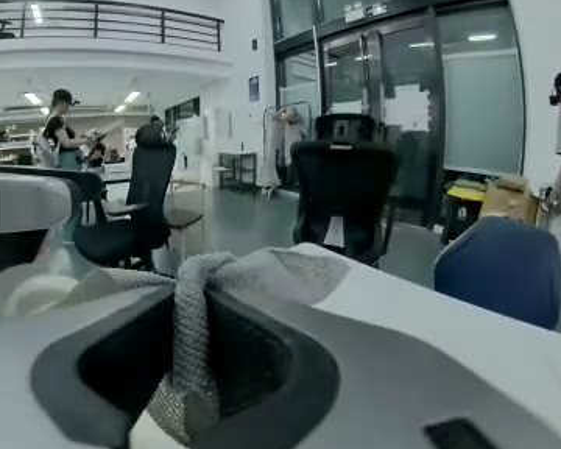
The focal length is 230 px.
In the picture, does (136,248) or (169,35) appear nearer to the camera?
(136,248)

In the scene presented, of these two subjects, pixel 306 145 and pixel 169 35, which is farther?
pixel 169 35

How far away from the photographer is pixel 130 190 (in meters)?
1.399

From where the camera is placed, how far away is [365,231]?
1.290m

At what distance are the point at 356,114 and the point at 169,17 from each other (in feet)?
13.929

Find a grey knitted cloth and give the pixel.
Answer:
(293, 272)

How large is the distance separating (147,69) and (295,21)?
2.687m

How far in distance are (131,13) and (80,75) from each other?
4.828 feet

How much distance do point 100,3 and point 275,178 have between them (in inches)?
169.40

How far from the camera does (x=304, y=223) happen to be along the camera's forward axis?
140.3 cm

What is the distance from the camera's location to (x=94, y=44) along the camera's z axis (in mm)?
2052

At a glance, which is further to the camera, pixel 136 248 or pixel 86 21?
pixel 86 21

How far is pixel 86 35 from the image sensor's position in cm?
205.9

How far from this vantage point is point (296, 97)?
3553 millimetres

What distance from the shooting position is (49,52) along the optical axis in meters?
1.641

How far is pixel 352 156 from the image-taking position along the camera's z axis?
1069 millimetres

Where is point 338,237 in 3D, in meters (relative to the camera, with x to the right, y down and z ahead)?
(0.296, 0.070, 1.269)

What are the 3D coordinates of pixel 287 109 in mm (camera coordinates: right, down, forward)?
(177, -1633, 3246)
